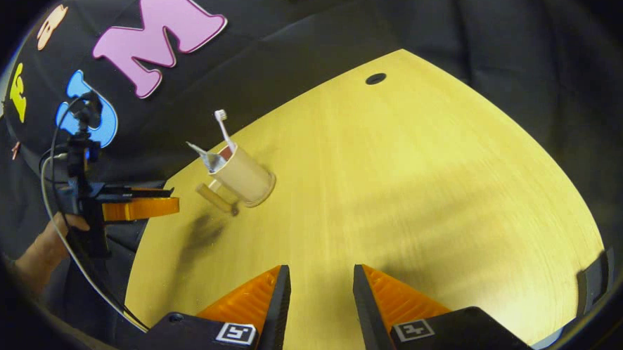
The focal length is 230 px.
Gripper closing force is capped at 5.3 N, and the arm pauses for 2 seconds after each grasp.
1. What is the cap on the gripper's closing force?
The closing force is capped at 5.3 N.
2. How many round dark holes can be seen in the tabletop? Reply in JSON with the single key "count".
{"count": 1}
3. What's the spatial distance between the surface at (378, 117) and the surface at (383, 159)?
about 10.3 cm
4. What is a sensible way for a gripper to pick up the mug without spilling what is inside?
Grip its sides gently, keeping it upright.
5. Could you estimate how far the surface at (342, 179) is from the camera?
about 28.7 cm
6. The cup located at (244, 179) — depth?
about 34.1 cm
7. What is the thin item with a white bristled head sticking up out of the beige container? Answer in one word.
Toothbrush
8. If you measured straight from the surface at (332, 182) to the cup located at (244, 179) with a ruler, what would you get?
about 14.0 cm
